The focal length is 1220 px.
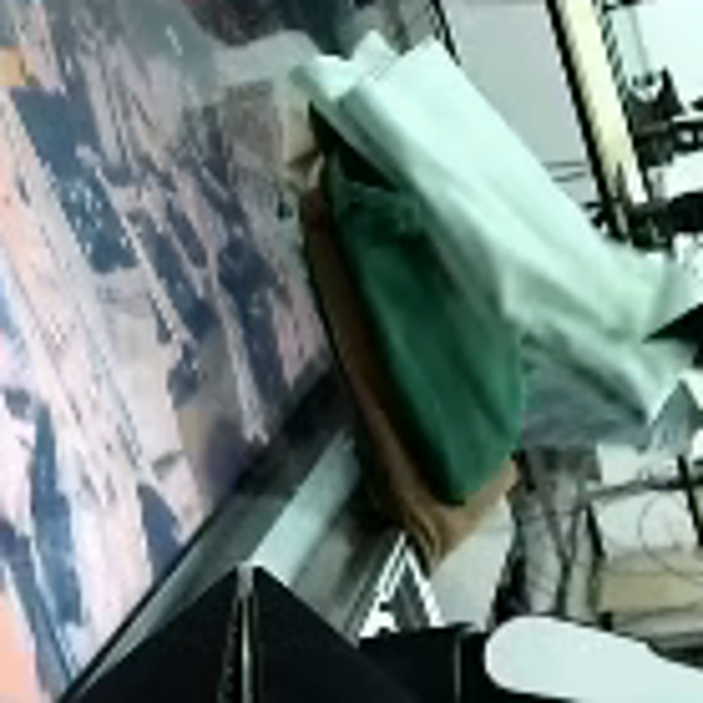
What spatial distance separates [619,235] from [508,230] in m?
1.672

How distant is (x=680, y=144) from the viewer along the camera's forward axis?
2.911 m

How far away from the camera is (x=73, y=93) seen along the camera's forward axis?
619 mm

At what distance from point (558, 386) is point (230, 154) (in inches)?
56.14

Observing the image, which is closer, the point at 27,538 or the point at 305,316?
the point at 27,538

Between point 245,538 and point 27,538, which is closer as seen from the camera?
point 27,538

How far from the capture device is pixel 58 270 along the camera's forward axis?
0.572m

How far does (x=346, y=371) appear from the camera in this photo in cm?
85.0

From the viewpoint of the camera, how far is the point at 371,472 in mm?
886

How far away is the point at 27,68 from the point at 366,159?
30.3 cm

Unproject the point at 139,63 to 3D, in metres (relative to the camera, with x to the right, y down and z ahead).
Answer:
(-0.121, -0.165, 0.696)

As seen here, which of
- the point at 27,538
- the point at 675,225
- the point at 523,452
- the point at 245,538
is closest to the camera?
the point at 27,538

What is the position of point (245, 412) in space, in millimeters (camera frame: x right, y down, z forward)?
(-64, 37, 735)

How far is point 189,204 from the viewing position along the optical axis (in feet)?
2.353

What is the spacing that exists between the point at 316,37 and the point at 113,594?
57.1 cm

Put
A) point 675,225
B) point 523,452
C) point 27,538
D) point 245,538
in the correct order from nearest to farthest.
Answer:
point 27,538, point 245,538, point 675,225, point 523,452

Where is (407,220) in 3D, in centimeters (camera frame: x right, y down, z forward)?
(3.7, -8.9, 83.7)

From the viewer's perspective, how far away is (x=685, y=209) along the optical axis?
8.017 feet

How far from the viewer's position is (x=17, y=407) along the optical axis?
52.0cm

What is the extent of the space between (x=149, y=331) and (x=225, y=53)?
0.835 feet

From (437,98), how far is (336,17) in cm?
26.1

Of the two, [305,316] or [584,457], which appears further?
[584,457]

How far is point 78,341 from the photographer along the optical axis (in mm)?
577
